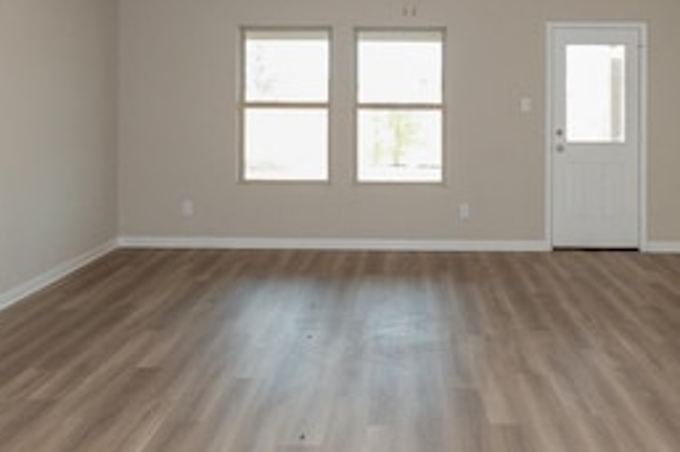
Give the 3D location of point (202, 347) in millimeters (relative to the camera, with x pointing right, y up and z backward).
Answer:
(-769, -659, -4351)

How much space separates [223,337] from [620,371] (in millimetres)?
2212

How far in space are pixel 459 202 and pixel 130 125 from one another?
3220 millimetres

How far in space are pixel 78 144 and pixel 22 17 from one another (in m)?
1.34

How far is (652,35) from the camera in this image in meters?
6.74

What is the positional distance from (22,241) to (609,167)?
5082 mm

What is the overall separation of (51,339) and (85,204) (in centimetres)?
224

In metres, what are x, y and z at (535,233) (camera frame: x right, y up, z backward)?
(1.86, -0.05, -7.10)

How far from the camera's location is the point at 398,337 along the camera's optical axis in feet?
14.8

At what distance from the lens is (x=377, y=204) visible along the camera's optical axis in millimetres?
7163

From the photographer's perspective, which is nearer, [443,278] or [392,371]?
[392,371]

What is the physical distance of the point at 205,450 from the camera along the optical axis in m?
3.09

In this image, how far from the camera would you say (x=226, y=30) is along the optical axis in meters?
6.99

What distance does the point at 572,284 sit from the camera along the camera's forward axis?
5.82 metres

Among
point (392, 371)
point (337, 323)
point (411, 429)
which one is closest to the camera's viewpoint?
point (411, 429)

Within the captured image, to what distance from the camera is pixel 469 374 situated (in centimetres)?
389

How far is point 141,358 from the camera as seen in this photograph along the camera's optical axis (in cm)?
418

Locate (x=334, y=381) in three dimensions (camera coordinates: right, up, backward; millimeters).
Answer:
(-22, -748, -3818)

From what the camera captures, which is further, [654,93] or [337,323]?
[654,93]

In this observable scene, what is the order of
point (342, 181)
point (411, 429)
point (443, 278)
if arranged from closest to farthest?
point (411, 429) < point (443, 278) < point (342, 181)

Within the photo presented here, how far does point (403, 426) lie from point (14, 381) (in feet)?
6.38

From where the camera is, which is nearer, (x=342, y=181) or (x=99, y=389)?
(x=99, y=389)

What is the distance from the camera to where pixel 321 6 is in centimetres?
692
